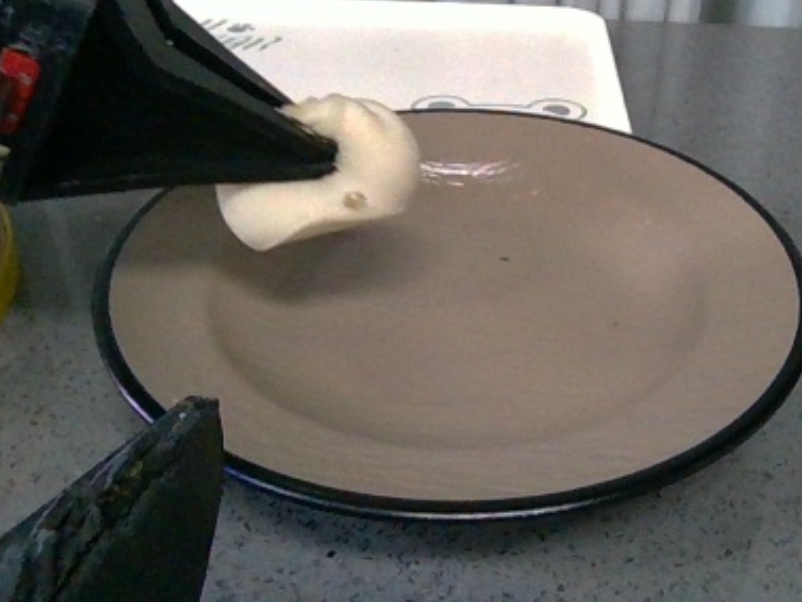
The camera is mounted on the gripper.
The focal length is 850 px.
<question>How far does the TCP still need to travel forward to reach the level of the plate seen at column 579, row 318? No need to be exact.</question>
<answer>Around 16 centimeters to go.</answer>
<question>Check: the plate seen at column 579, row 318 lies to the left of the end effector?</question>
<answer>no</answer>
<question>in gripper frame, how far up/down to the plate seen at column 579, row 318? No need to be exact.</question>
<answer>In the tool frame, the vertical correction needed to align with the plate seen at column 579, row 318 is 10 centimeters down.</answer>
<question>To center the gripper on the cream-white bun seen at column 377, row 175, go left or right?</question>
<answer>Left!</answer>
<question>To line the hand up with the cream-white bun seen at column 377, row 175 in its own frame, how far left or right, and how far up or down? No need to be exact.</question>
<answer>You'd move 4 centimeters to the left and 4 centimeters down.</answer>
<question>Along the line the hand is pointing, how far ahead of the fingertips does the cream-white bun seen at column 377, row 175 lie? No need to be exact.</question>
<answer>That'd be 15 centimeters.</answer>
